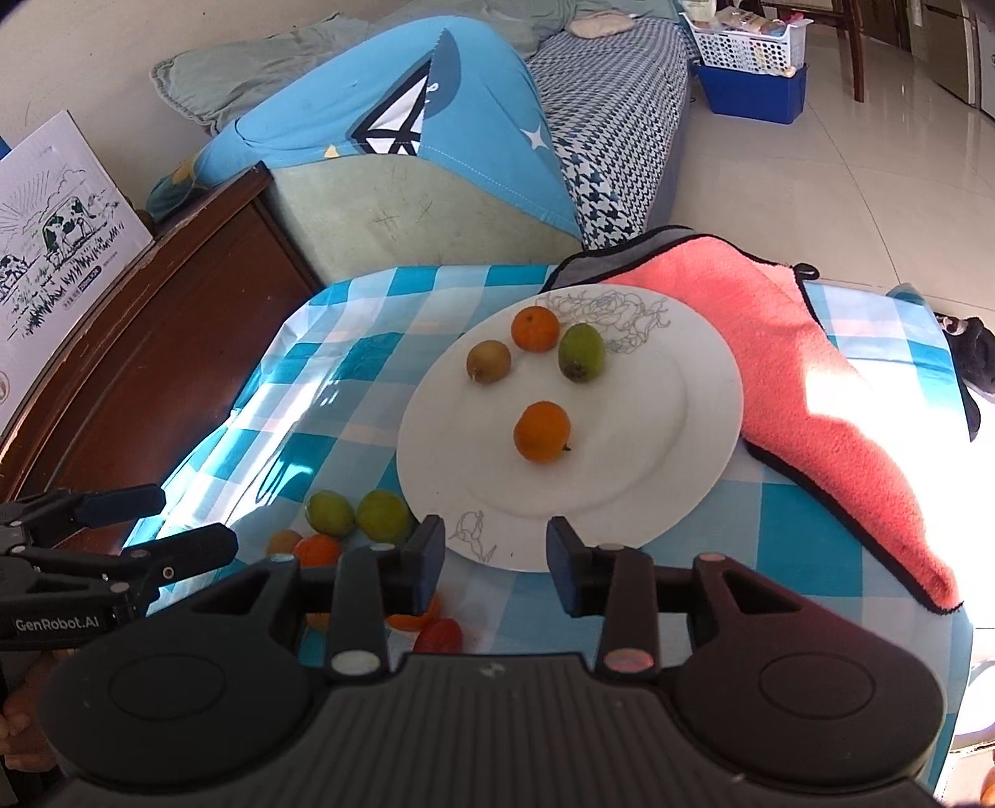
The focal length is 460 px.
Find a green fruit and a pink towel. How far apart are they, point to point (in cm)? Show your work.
Green fruit: pixel (581, 350), depth: about 26.5 cm
Pink towel: pixel (839, 386), depth: about 17.8 cm
Gap across the image: about 11.9 cm
Depth gap = 26.5 - 17.8 = 8.7 cm
Distance = sqrt(gap across the image^2 + depth gap^2) = sqrt(11.9^2 + 8.7^2) = 14.7 cm
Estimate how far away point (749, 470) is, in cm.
20.8
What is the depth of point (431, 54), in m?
0.265
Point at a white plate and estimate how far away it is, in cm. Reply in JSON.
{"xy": [596, 460], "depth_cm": 23.7}
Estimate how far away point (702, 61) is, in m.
1.130
